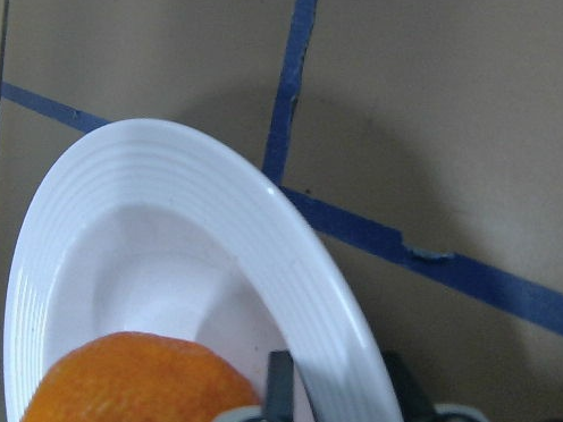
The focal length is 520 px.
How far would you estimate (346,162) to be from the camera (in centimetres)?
16.2

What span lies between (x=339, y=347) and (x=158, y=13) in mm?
165

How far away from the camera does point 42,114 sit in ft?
0.97

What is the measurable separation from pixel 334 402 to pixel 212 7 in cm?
14.8

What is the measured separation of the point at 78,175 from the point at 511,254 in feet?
0.51

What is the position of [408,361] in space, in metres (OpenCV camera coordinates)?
(0.037, 0.044, 0.153)

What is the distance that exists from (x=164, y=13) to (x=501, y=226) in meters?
0.16

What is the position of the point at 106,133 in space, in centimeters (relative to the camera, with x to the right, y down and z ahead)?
(-6.1, -2.7, 18.5)

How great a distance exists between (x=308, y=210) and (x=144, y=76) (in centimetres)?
10.7

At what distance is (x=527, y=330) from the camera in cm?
13.0

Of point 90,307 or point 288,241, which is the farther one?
point 90,307

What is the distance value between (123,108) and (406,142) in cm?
14.6

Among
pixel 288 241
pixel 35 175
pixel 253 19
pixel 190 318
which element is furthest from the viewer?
pixel 35 175

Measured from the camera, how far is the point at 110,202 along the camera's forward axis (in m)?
0.19

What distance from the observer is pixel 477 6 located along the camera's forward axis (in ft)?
0.43

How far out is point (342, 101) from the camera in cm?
16.2

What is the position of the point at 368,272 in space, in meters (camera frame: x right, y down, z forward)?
(0.026, 0.019, 0.159)

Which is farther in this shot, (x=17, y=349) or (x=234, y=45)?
(x=17, y=349)

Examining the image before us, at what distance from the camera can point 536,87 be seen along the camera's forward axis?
0.408 feet

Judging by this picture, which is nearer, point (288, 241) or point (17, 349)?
point (288, 241)

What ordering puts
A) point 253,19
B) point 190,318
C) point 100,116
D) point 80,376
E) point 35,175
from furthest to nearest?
1. point 35,175
2. point 100,116
3. point 190,318
4. point 253,19
5. point 80,376

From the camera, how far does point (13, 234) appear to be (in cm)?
33.1

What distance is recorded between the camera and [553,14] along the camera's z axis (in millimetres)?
121
